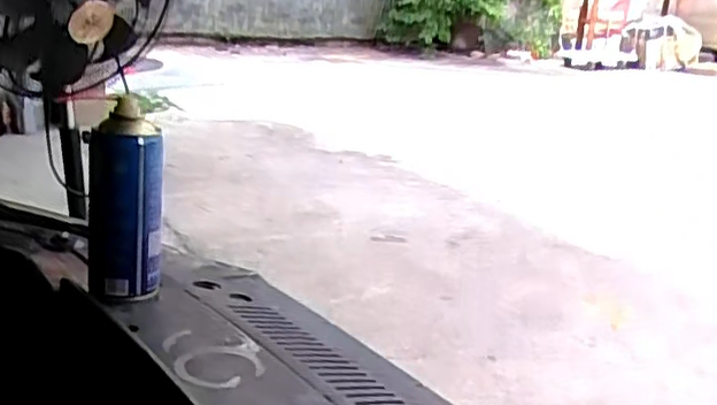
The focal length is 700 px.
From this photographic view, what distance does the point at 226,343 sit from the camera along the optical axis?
59.0 centimetres

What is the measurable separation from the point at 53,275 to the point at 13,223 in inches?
6.83

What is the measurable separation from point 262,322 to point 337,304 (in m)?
1.865

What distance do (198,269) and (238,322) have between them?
0.171 m

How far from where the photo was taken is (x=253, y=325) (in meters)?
0.658

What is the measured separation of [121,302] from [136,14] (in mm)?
1183

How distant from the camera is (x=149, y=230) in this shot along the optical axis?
25.90 inches

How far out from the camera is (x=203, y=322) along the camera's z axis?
623 millimetres

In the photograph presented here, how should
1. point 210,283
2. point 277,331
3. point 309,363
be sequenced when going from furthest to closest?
point 210,283
point 277,331
point 309,363

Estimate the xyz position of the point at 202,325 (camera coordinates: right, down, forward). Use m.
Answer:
(-0.137, 0.107, 0.619)

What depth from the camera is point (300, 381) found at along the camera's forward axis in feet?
1.780

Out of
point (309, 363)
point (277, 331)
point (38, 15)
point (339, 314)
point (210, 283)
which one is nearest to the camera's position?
point (309, 363)

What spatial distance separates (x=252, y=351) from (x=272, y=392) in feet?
0.220

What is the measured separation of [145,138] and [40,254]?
0.646 ft

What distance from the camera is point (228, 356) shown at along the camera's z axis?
1.865 feet

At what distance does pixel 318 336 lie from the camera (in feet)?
2.222

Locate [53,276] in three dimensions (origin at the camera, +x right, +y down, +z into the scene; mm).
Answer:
(-294, 71, 678)

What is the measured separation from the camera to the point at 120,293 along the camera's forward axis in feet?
2.132

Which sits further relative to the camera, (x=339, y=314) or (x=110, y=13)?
(x=339, y=314)

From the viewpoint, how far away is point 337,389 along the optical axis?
559mm

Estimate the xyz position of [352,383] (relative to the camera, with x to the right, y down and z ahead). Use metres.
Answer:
(-0.005, 0.149, 0.578)

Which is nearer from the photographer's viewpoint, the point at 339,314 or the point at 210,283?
the point at 210,283

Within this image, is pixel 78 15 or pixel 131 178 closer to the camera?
pixel 131 178
